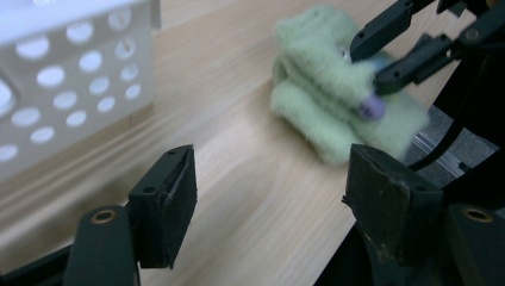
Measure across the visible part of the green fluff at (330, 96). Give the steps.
Actual size ≈ 5.7 cm
Opposite edges: (295, 126), (371, 64)
Size in pixels = sqrt((371 - 295)^2 + (126 - 64)^2) = 98 px
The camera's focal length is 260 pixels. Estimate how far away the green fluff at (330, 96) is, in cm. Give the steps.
Distance = focal length * actual size / size in pixels = 260 * 5.7 / 98 = 15.1 cm
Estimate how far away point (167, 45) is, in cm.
18.8
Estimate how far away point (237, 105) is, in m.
0.18
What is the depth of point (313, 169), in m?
0.17
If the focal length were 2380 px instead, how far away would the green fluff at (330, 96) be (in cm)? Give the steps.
Distance = focal length * actual size / size in pixels = 2380 * 5.7 / 98 = 138.4 cm
